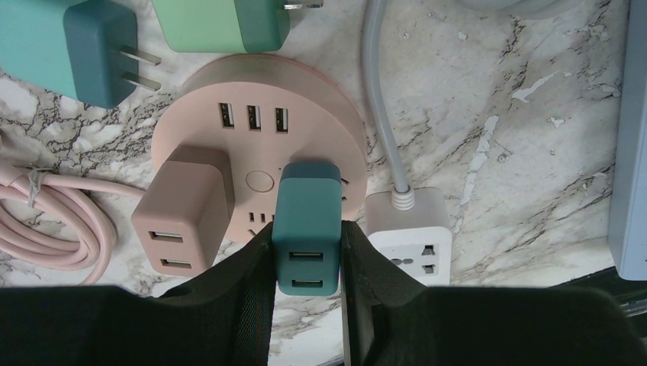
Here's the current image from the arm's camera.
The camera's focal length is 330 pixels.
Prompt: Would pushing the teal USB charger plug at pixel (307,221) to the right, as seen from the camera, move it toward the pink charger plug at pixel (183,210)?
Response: no

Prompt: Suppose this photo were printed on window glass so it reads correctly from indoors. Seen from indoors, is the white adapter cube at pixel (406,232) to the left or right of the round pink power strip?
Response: right

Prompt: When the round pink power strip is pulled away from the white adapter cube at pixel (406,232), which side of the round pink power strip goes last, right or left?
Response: right

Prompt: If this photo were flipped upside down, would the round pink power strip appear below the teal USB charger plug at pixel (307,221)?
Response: yes

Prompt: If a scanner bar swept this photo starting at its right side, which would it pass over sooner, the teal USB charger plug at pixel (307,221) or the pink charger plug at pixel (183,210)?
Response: the teal USB charger plug

